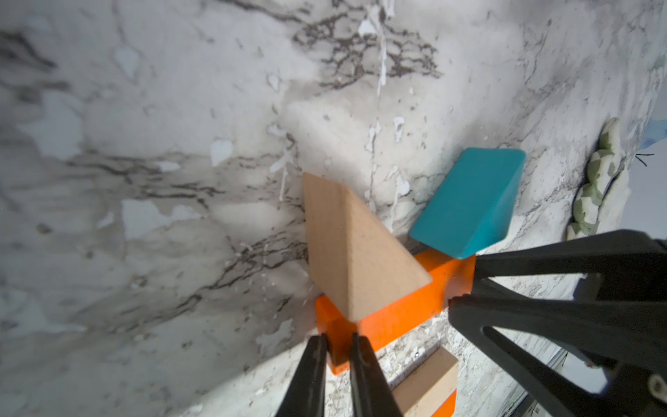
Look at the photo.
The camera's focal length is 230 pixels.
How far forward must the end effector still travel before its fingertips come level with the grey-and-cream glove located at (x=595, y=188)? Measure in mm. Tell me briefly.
Close to 194mm.

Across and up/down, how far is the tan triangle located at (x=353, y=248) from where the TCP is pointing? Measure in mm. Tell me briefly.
The offset is 5mm right and 50mm up.

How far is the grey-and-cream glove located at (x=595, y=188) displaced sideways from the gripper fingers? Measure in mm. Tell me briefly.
Maybe 304mm right.

